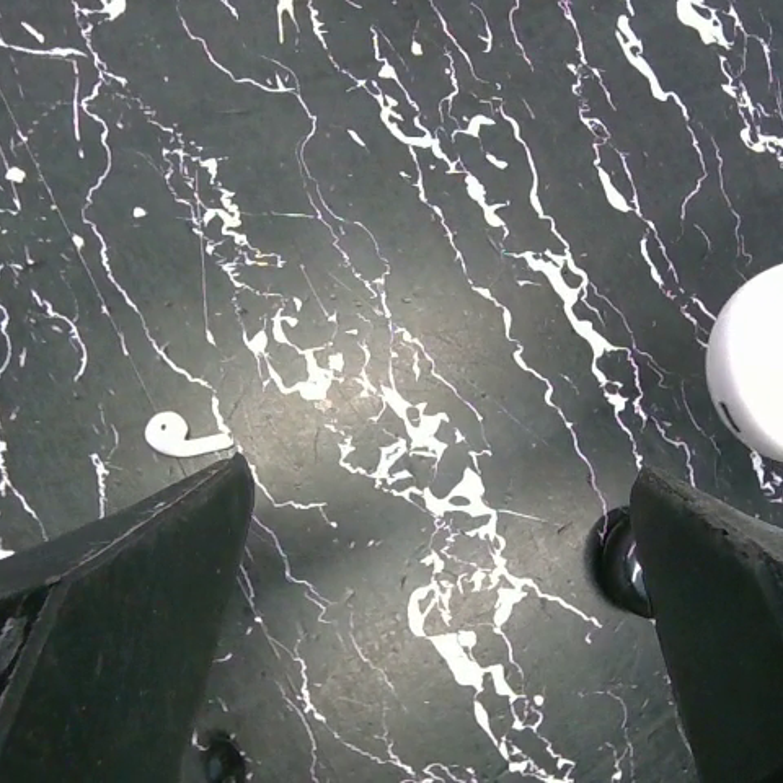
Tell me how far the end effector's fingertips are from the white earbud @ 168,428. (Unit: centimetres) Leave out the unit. 14.9
